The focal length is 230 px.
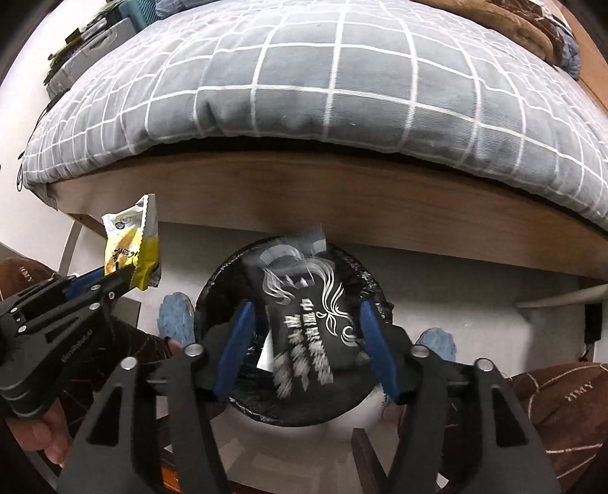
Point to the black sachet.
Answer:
[308,327]

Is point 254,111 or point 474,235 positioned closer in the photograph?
point 254,111

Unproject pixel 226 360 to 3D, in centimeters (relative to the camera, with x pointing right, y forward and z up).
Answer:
(-3.0, 7.4, -4.1)

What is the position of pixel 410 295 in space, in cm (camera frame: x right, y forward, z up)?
(25.2, 54.4, -11.9)

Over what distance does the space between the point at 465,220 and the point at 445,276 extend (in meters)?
0.389

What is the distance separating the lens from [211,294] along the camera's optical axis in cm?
33.0

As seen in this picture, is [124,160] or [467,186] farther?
[124,160]

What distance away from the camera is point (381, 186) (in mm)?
207

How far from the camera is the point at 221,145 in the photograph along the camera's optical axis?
0.665 ft

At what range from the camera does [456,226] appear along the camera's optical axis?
239 mm

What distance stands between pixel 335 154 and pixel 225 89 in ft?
0.347

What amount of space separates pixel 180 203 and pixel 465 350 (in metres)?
0.711

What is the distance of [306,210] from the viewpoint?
276 millimetres

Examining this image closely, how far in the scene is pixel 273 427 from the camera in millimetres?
457

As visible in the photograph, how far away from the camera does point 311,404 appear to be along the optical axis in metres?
0.290

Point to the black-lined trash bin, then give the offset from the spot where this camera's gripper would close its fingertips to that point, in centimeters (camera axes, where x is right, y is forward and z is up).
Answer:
(213, 300), offset (-15.0, 20.6, -4.5)

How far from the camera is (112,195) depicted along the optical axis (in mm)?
305

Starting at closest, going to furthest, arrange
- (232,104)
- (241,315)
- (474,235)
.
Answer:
(241,315) → (232,104) → (474,235)

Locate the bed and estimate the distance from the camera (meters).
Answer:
[342,198], 0.238 meters

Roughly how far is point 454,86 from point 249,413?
1.341 feet
